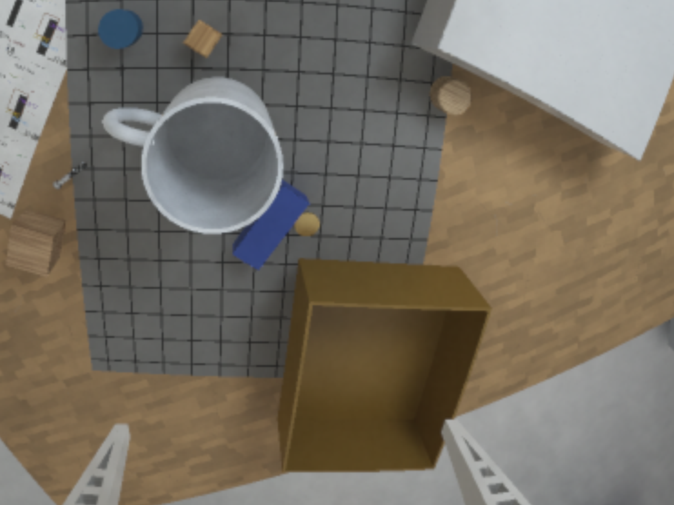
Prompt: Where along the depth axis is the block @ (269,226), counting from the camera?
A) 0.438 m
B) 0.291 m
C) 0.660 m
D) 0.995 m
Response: A) 0.438 m

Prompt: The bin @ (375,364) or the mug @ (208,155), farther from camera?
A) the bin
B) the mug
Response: A) the bin

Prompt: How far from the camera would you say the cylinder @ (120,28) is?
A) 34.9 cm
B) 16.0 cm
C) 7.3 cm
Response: A) 34.9 cm

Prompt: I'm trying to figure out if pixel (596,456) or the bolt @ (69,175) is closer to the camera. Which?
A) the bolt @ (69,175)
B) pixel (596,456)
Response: A) the bolt @ (69,175)

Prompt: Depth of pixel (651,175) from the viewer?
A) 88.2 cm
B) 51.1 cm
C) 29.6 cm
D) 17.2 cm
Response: B) 51.1 cm

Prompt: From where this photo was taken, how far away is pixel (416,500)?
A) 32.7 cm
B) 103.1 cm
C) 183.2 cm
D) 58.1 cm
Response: C) 183.2 cm

